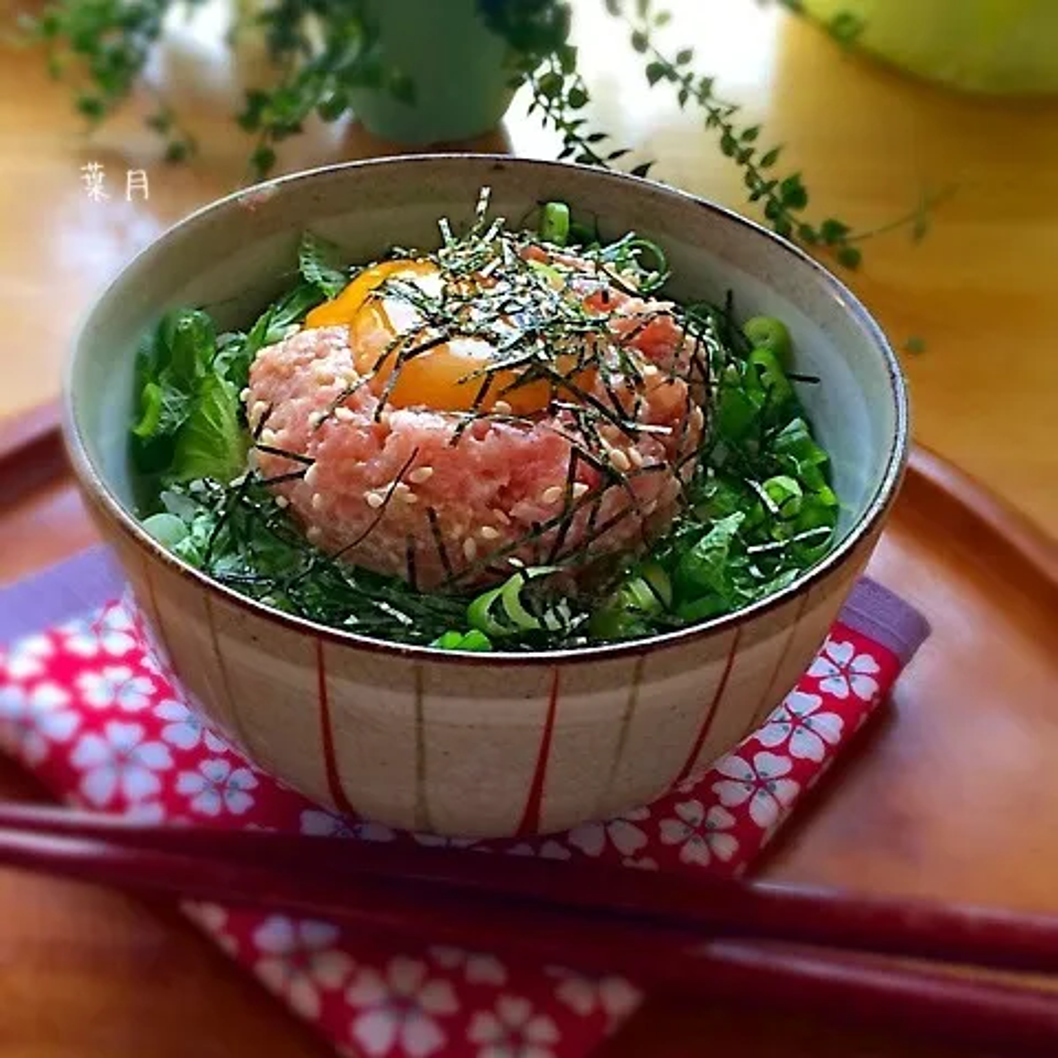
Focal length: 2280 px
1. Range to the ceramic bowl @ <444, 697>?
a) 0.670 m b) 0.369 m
b
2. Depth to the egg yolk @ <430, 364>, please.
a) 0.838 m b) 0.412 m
b
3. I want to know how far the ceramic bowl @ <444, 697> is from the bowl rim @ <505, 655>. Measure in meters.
0.013 m
